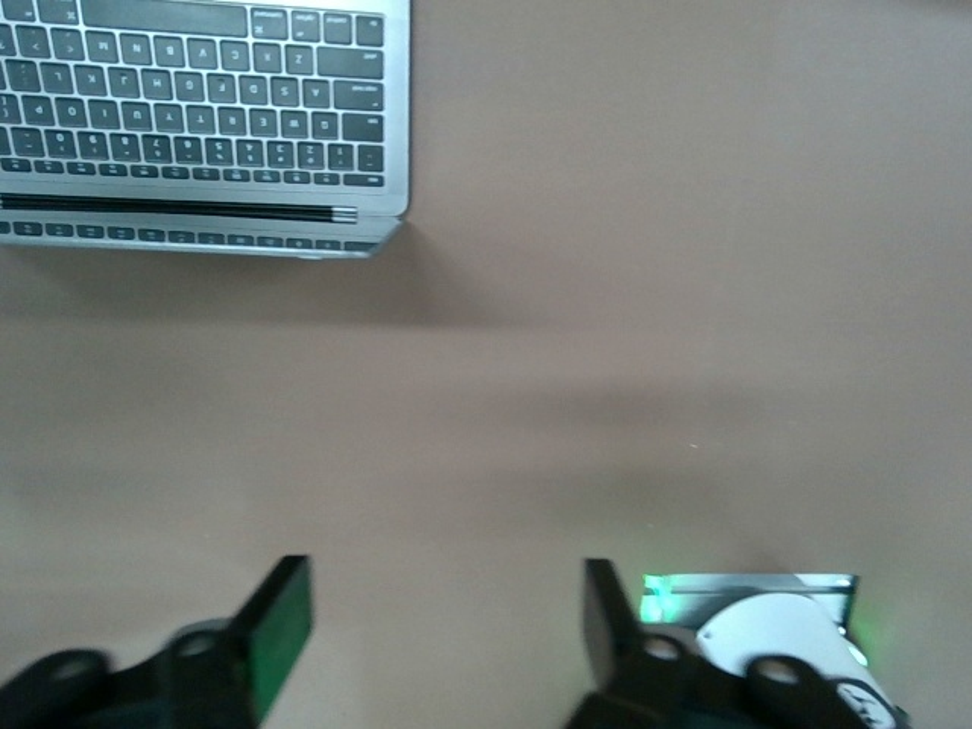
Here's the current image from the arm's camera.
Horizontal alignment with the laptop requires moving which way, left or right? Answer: left
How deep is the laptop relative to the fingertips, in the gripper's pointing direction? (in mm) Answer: 224 mm
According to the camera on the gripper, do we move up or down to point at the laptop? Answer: up
